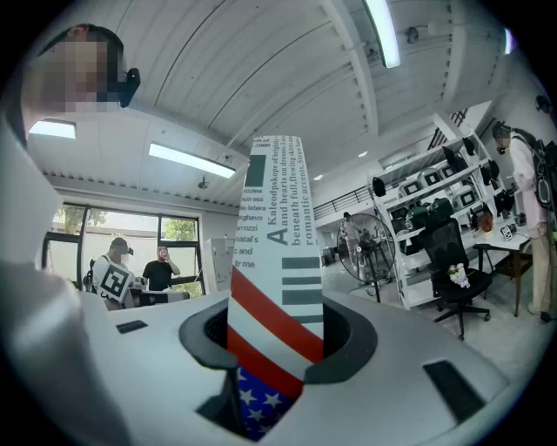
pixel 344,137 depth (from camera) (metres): 2.0
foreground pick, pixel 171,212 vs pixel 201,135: pixel 201,135
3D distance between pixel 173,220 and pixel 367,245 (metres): 3.8
